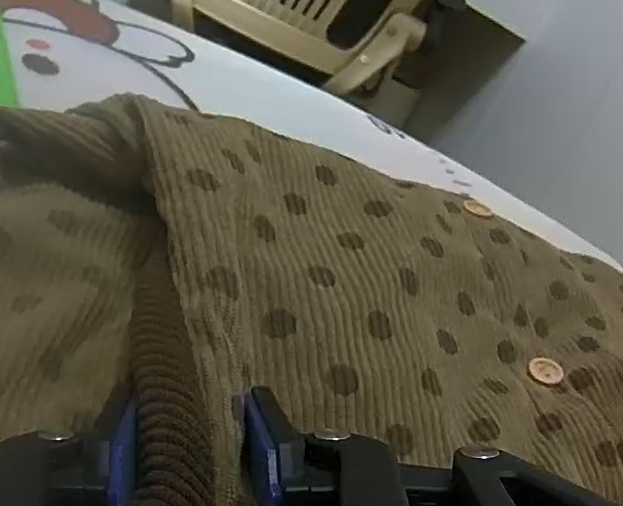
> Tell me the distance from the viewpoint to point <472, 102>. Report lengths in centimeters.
181.8 centimeters
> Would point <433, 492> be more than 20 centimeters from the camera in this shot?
no
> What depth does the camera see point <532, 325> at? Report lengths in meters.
0.258 meters
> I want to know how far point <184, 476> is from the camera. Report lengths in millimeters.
126 millimeters
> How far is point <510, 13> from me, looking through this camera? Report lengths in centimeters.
159.7 centimeters
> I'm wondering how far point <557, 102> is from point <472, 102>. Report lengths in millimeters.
374 millimeters
